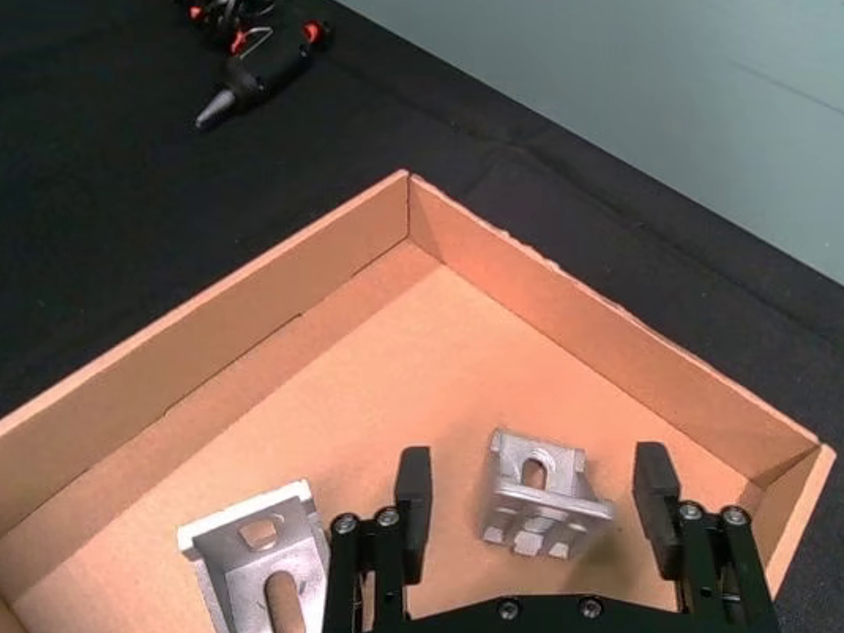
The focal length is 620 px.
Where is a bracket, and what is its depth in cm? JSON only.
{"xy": [534, 493], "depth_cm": 18.1}
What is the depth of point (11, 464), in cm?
18.6
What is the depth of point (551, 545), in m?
0.201
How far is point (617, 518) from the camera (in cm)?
22.1
